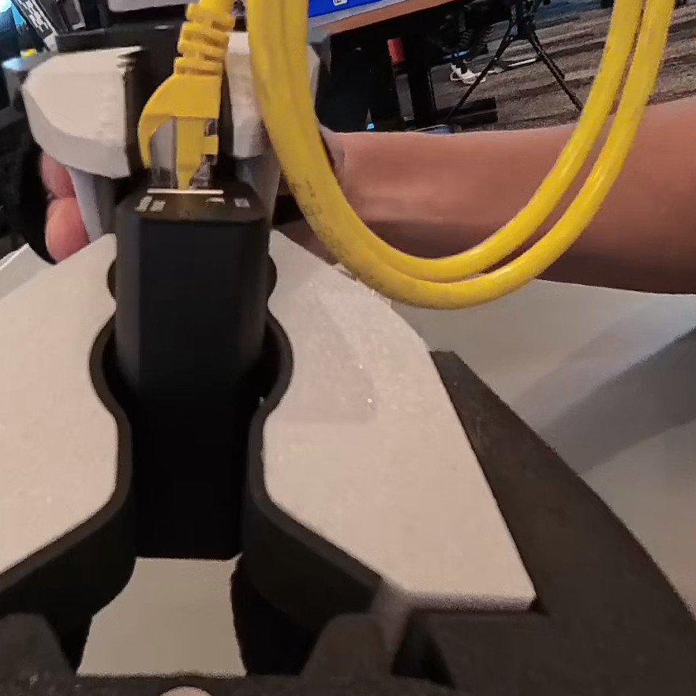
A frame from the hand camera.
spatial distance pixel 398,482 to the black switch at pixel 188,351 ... 0.03 m.
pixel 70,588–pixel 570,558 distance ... 0.05 m.
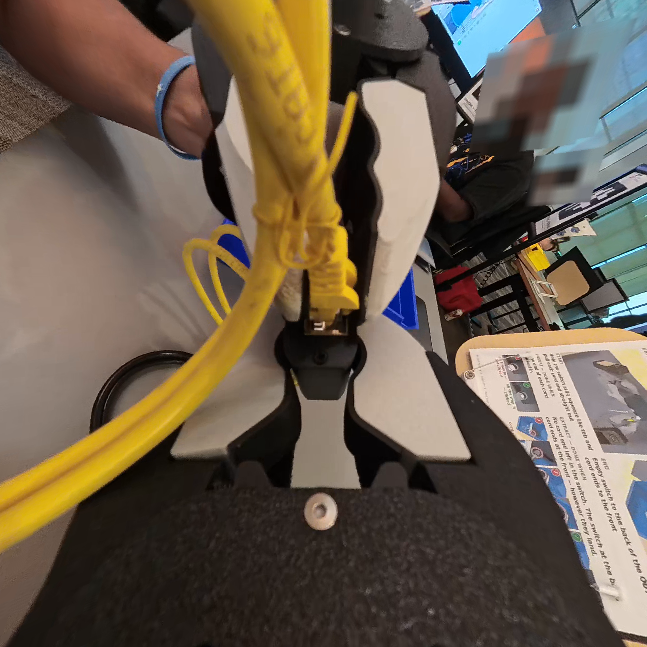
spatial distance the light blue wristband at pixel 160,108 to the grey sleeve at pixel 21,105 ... 1.27 m.
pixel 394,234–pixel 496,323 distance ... 4.18 m.
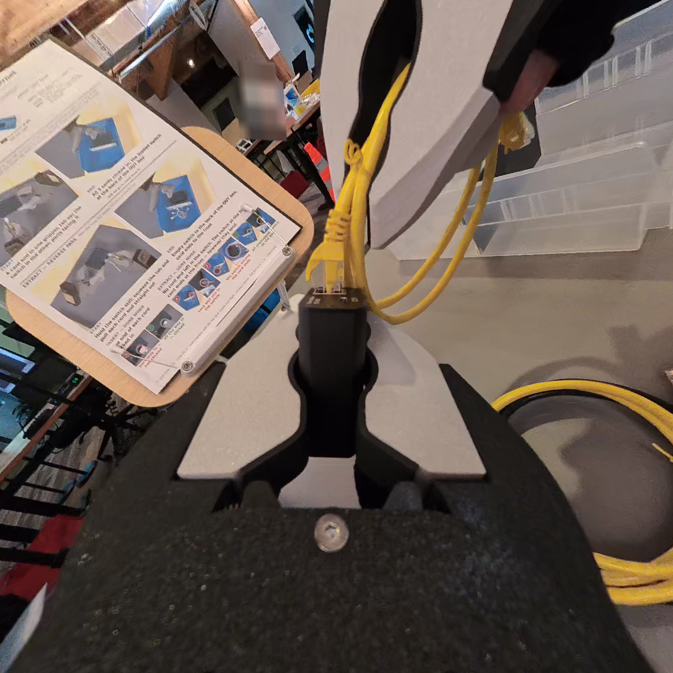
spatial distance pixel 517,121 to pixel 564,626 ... 0.14 m.
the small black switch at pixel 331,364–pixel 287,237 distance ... 0.34 m.
